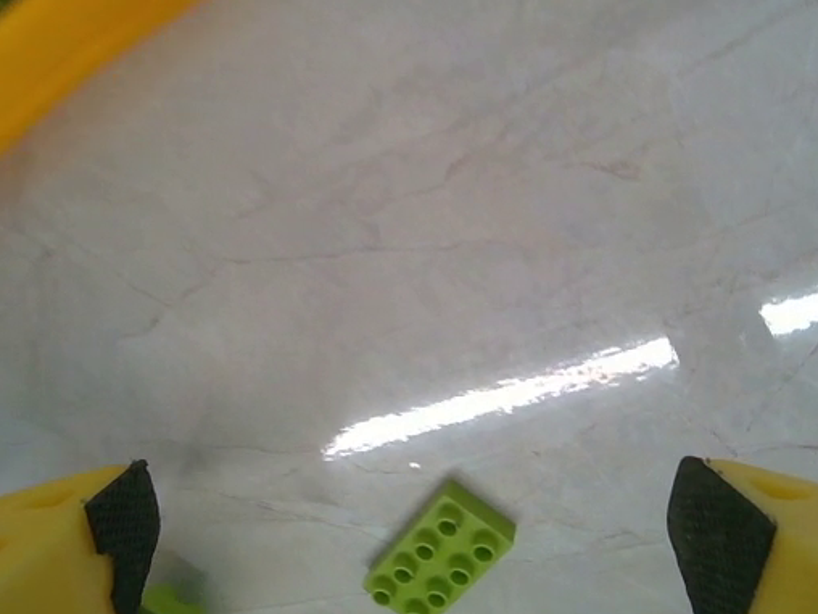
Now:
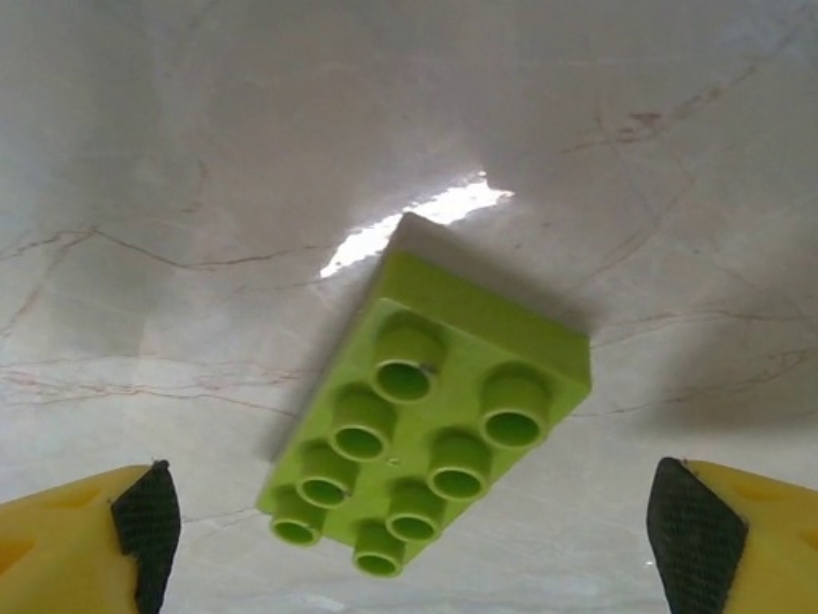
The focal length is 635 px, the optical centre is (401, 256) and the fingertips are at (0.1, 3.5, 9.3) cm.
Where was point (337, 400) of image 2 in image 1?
[417, 534]
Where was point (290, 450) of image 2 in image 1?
[389, 558]
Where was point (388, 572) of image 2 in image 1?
out of view
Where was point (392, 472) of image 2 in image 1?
[430, 573]
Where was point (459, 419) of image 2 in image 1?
[463, 550]
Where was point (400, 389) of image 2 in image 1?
[445, 531]
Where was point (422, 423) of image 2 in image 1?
[449, 549]
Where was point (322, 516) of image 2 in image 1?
[396, 590]
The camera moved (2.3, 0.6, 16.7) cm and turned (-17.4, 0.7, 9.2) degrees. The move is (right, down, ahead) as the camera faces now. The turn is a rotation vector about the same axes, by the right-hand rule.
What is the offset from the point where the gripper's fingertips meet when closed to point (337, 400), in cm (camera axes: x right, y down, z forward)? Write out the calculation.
In image 1: (417, 534)
Lens distortion: small
Without the rotation = (417, 534) rotated by (17.4, -0.7, -9.2) degrees = (434, 321)
Disparity in x = 434 - 337 = 97 px
Pixels from centre = 434 - 401 = 33 px
Depth = (focal length × move right - pixels from centre × move ahead) / disparity = (635 × 2.3 - 33 × 16.7) / 97 = (1460.5 - 551.1) / 97 = 909.4 / 97 = 9.4 cm
Right of the camera = (x - centre x) × depth / focal length = (337 - 401) × 9.4 / 635 = -0.9 cm
Down from the camera = (y - centre y) × depth / focal length = (400 - 256) × 9.4 / 635 = 2.1 cm
Offset = (right, down, depth) - fingertips = (-0.9, 2.1, 9.4) - (0.1, 3.5, 9.3) = (-1.0, -1.4, 0.1) cm
Between the fingers? maybe
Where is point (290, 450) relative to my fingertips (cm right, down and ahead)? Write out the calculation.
In image 1: (389, 558)
Lens distortion: small
Without the rotation = (389, 558) rotated by (17.4, -0.7, -9.2) degrees = (412, 345)
Disparity in x = 412 - 290 = 122 px
Pixels from centre = 412 - 401 = 11 px
Depth = (focal length × move right - pixels from centre × move ahead) / disparity = (635 × 2.3 - 11 × 16.7) / 122 = (1460.5 - 183.7) / 122 = 1276.8 / 122 = 10.5 cm
Right of the camera = (x - centre x) × depth / focal length = (290 - 401) × 10.5 / 635 = -1.8 cm
Down from the camera = (y - centre y) × depth / focal length = (450 - 256) × 10.5 / 635 = 3.2 cm
Offset = (right, down, depth) - fingertips = (-1.8, 3.2, 10.5) - (0.1, 3.5, 9.3) = (-1.9, -0.3, 1.2) cm
Between the fingers? maybe
